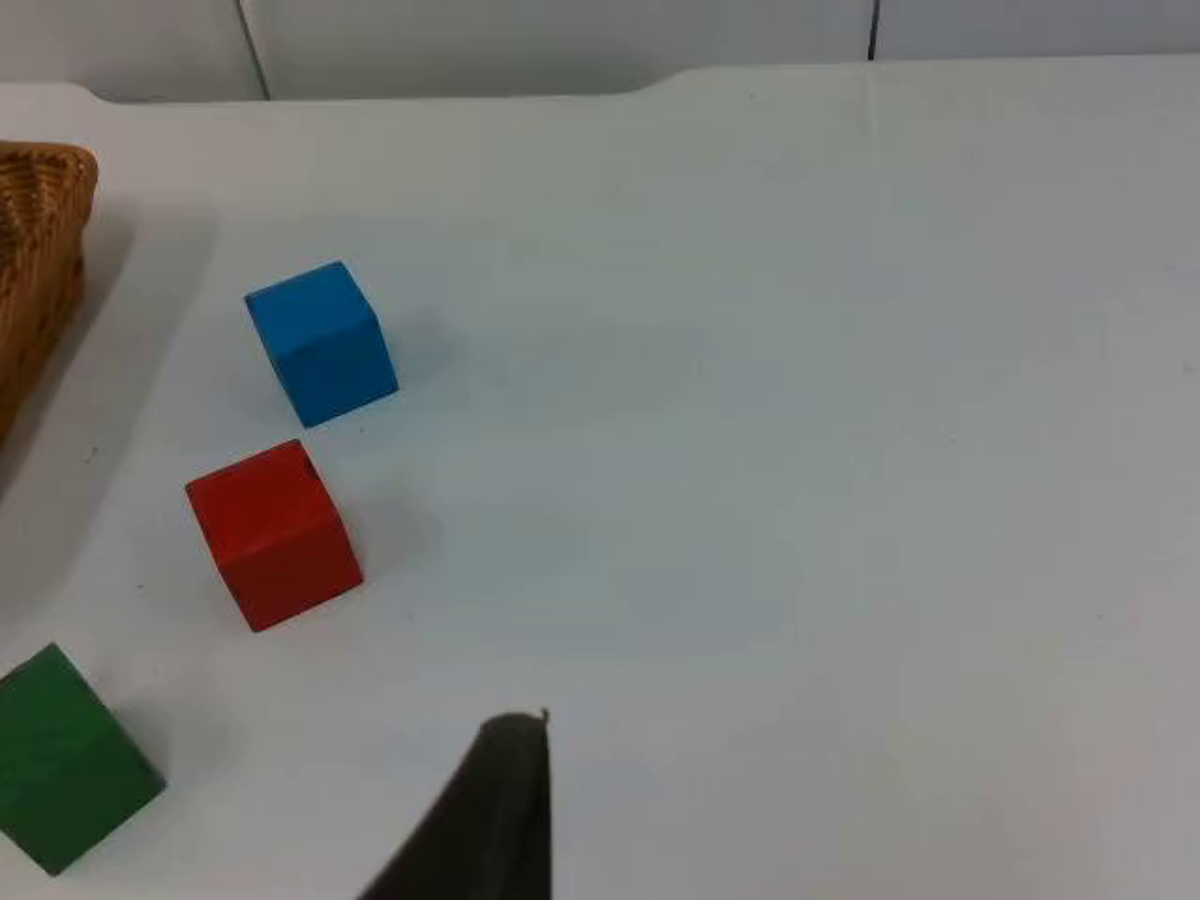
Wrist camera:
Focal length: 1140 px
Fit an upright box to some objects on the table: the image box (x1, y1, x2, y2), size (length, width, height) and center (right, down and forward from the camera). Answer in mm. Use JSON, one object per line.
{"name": "red cube", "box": [186, 441, 362, 632], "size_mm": [50, 49, 49], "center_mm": [-133, 38, 475]}

